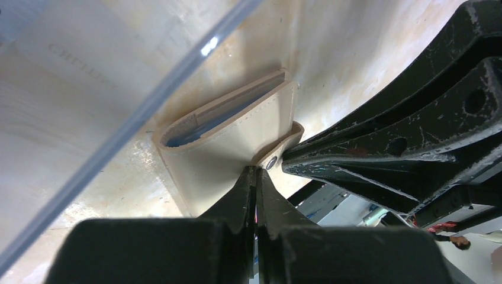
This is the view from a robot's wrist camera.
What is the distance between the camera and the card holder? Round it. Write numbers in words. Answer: twelve centimetres
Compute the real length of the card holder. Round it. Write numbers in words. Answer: eight centimetres
